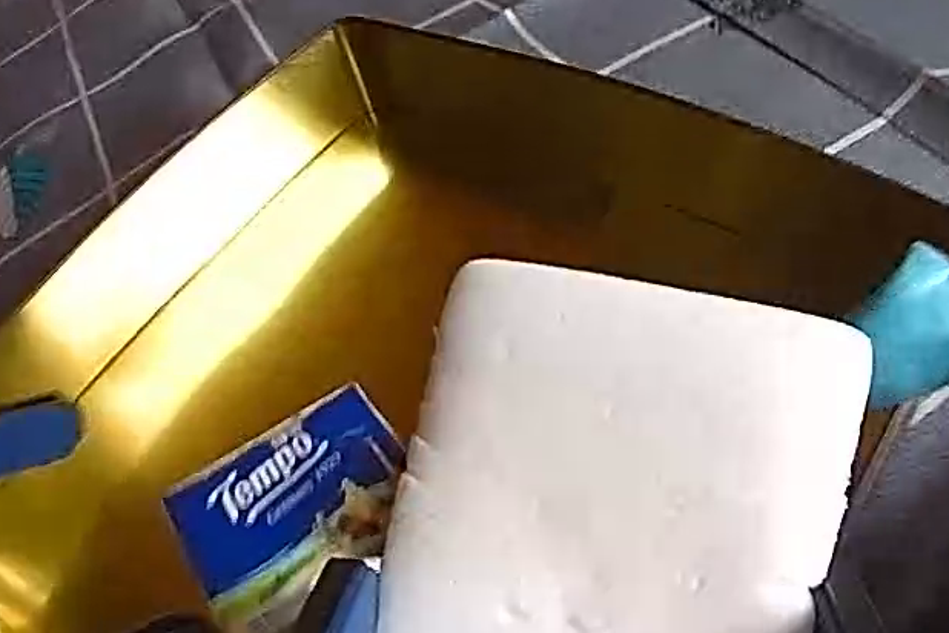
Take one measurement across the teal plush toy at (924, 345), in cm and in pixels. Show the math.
Real size ≈ 2.9 cm
Opposite edges: (889, 275), (944, 385)
Apparent size = √((944 - 889)² + (385 - 275)²) = 123 px
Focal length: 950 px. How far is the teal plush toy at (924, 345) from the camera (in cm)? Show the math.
Distance from the camera = focal length × real size / apparent size = 950 × 2.9 / 123 = 22.4 cm
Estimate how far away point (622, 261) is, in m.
0.343
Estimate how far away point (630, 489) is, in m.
0.113
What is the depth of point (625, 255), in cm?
34.4
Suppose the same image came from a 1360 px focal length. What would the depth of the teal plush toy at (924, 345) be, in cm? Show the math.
Distance from the camera = focal length × real size / apparent size = 1360 × 2.9 / 123 = 32.1 cm
